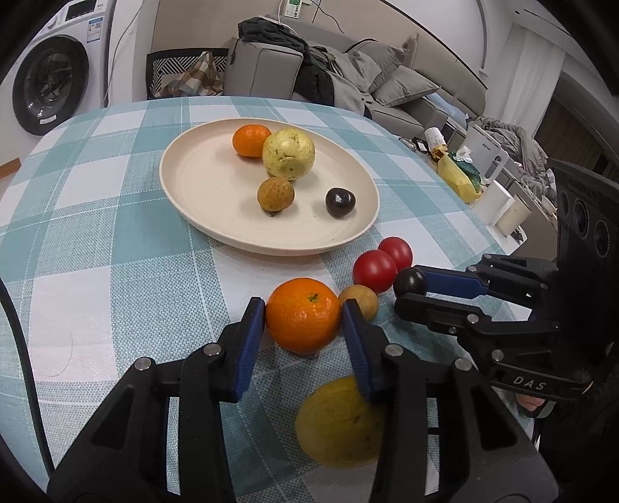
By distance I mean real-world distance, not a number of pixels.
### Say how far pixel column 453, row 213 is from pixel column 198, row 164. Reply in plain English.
Pixel column 198, row 164 lies at a distance from pixel column 453, row 213 of about 34.7 centimetres.

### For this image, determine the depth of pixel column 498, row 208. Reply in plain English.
The image puts pixel column 498, row 208 at a depth of 50.7 centimetres.

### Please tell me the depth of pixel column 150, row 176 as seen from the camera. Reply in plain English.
Pixel column 150, row 176 lies at roughly 18.1 centimetres from the camera.

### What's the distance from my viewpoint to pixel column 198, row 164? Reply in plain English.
From the viewpoint of this photo, pixel column 198, row 164 is 20.1 centimetres away.

